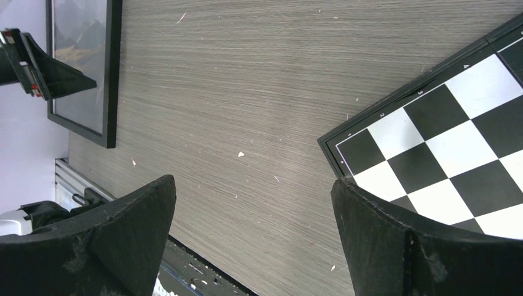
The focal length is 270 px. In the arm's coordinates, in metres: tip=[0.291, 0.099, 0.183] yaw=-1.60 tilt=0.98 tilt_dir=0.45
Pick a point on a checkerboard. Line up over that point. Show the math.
Checkerboard: at (431, 154)
Where the gripper would land: (338, 163)
Gap right in the image ~ 0.082 m
Gap up in the image ~ 0.012 m
Image right, in the arm's axes = (cos(yaw), sin(yaw)) = (cos(-1.60), sin(-1.60)) = (-0.029, -1.000)
Image up, in the arm's axes = (-sin(yaw), cos(yaw)) = (1.000, -0.029)
Move = gap right * image right + gap up * image up = 0.082 * (-0.029, -1.000) + 0.012 * (1.000, -0.029) = (0.010, -0.082) m
Target = tip + move = (0.291, 0.099) + (0.010, -0.082) = (0.301, 0.017) m
Length of the move = sqrt(0.010**2 + (-0.082)**2) = 0.083 m
Lined up to begin with (within 0.02 m)? 0.083 >= 0.02, so no
